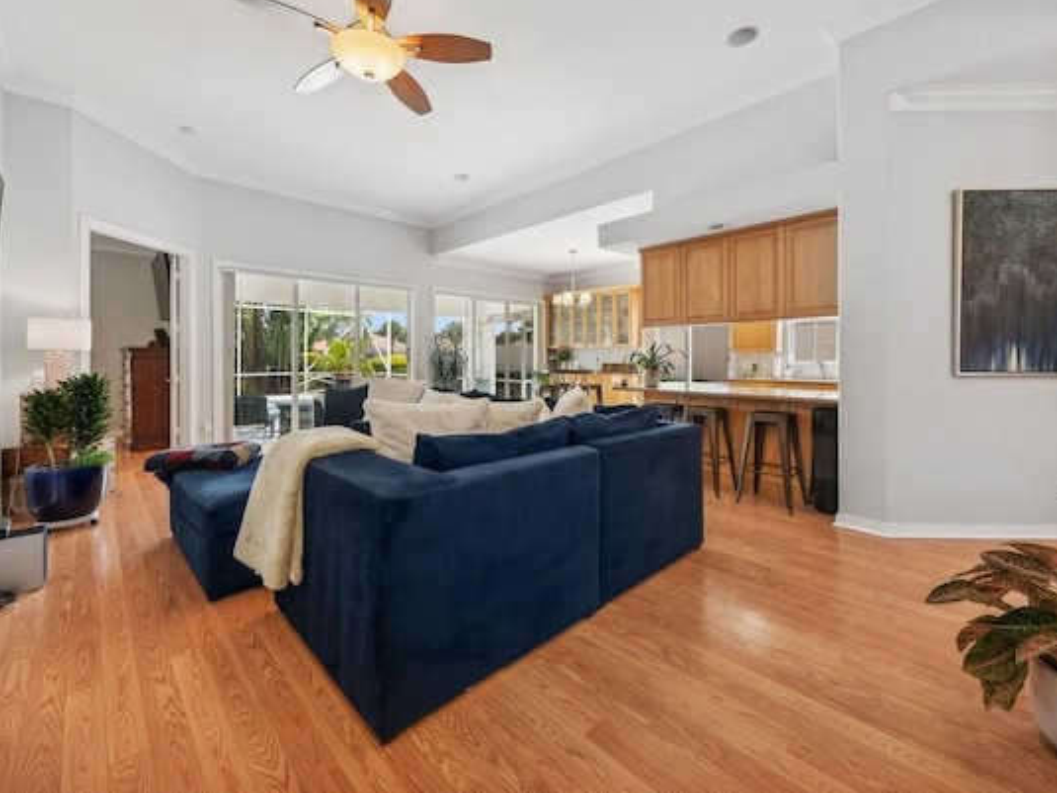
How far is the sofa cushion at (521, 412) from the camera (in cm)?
250.4
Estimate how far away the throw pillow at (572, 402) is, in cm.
286.9
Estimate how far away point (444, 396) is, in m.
4.287
